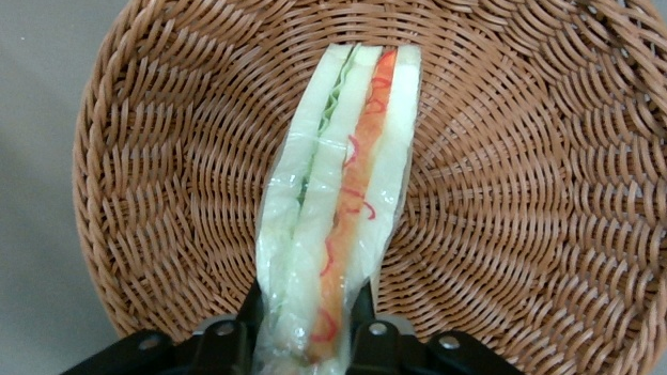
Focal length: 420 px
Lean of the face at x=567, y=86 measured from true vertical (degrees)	23°
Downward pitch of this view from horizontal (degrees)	73°
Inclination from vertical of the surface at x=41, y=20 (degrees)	90°
